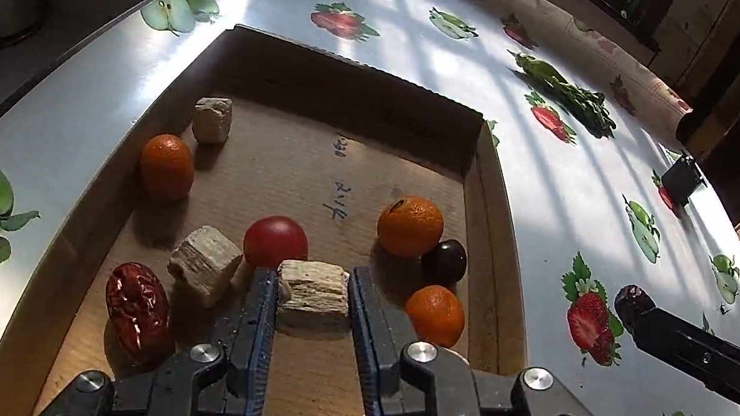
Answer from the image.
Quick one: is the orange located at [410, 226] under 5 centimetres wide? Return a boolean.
True
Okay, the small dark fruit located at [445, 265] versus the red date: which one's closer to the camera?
The red date.
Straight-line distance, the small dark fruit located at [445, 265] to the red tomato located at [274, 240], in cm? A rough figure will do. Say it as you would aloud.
Nine centimetres.
